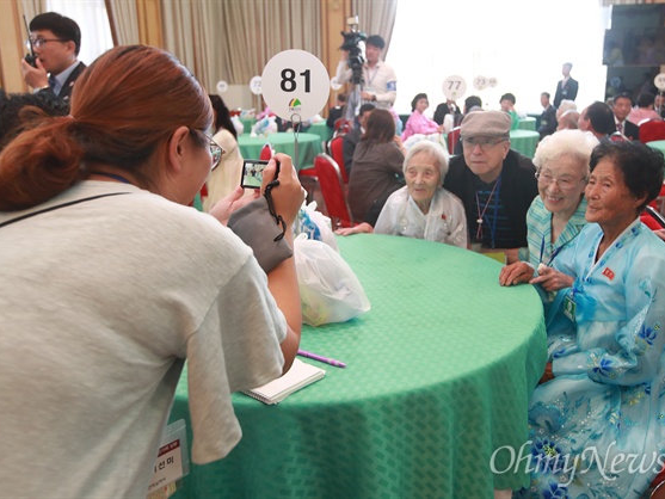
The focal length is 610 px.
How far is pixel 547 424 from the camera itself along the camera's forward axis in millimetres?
1685

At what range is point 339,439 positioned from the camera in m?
1.20

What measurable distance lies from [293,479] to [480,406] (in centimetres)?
42

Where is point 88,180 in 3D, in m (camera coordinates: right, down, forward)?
(-0.32, -0.09, 0.80)

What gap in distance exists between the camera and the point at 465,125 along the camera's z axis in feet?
8.70

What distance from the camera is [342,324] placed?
5.24ft

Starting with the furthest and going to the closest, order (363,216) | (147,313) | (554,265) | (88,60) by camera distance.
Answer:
1. (88,60)
2. (363,216)
3. (554,265)
4. (147,313)

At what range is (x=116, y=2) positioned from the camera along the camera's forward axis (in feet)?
30.6

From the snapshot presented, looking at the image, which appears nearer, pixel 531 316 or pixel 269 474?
pixel 269 474

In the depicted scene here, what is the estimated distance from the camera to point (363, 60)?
7.20m

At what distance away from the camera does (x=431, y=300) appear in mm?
1758

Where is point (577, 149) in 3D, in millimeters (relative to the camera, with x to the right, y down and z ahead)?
(886, -361, 2204)

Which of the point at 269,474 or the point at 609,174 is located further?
the point at 609,174

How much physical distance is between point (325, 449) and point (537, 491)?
28.4 inches

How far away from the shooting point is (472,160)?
2619mm

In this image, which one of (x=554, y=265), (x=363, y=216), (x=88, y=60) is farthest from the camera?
(x=88, y=60)

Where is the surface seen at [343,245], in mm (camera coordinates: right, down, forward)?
(43, -17, 2441)

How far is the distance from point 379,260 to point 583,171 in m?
0.80

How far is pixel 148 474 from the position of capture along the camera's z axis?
80 centimetres

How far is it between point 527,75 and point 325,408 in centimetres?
1056

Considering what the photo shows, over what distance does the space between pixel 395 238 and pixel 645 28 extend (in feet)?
30.7

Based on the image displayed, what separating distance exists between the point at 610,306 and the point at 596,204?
0.31 metres

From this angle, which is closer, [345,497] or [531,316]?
[345,497]
